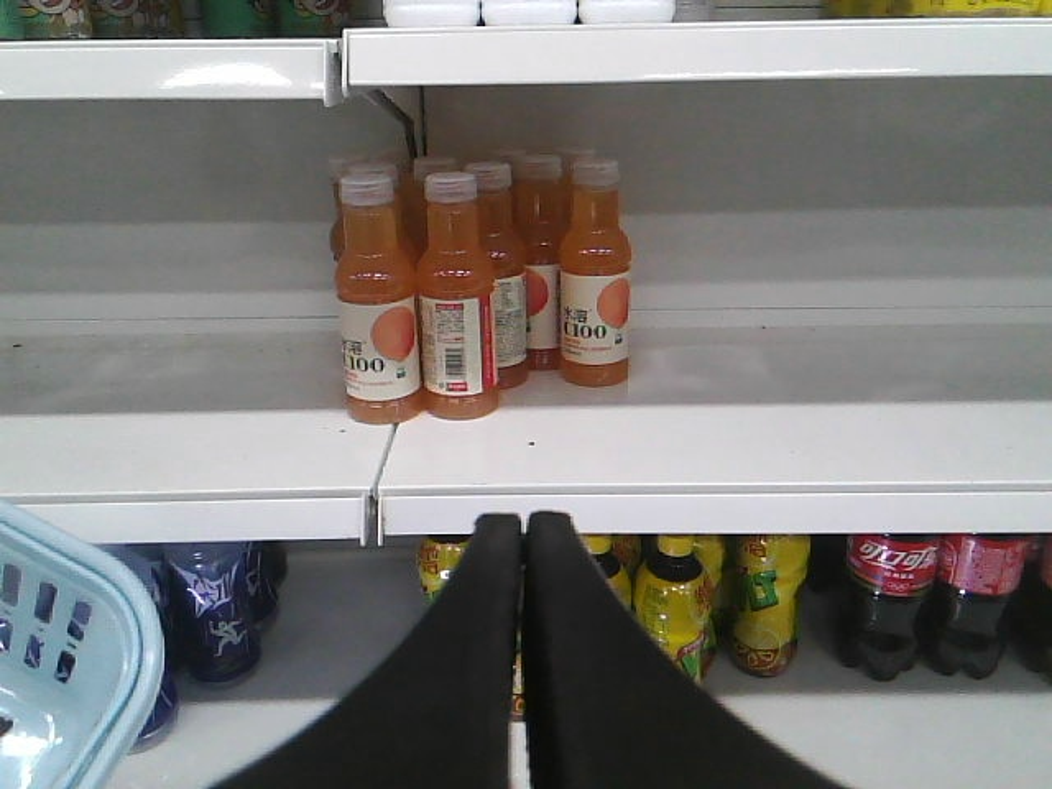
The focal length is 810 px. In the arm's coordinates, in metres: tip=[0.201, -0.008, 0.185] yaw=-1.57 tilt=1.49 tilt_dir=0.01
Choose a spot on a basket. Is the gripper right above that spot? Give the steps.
Basket: pixel (83, 641)
Spot straight below the gripper: below the image
Offset right in the image ~ -0.187 m
Offset up in the image ~ 0.174 m
Image right, in the arm's axes = (cos(yaw), sin(yaw)) = (cos(-1.57), sin(-1.57)) = (0.001, -1.000)
Image up, in the arm's axes = (-sin(yaw), cos(yaw)) = (1.000, 0.001)
Move = offset right * image right + offset up * image up = -0.187 * (0.001, -1.000) + 0.174 * (1.000, 0.001) = (0.174, 0.187) m
Target = tip + move = (0.201, -0.008) + (0.174, 0.187) = (0.375, 0.179) m
Distance to move = sqrt(0.174**2 + 0.187**2) = 0.255 m
Lined up (within 0.02 m)? 0.255 >= 0.02, so no
